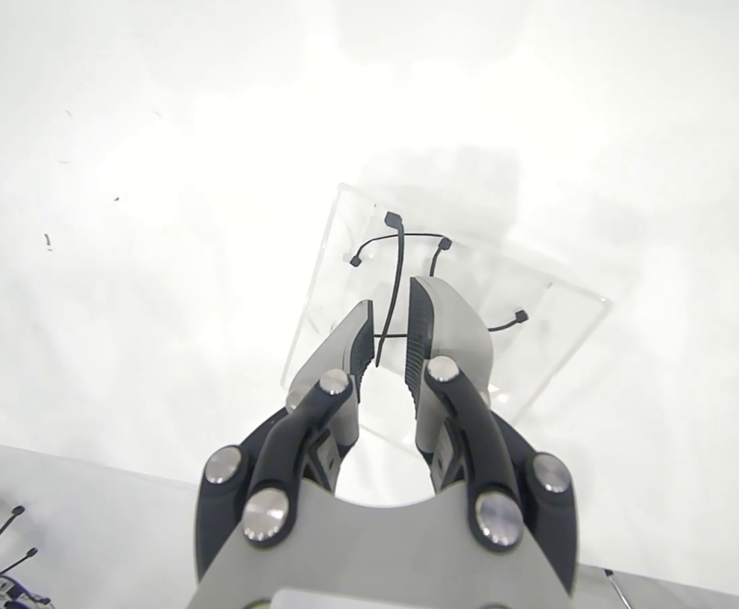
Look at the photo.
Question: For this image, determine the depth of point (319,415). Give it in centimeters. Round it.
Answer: Its depth is about 8 cm.

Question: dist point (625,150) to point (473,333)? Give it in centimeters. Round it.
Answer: Around 9 cm.

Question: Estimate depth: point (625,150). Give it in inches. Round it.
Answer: Depth: 4 in.

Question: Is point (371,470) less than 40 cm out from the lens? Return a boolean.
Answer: true

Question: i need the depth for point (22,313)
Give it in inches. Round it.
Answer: About 10 in.

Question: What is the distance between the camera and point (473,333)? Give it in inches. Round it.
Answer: Roughly 4 in from the viewpoint.

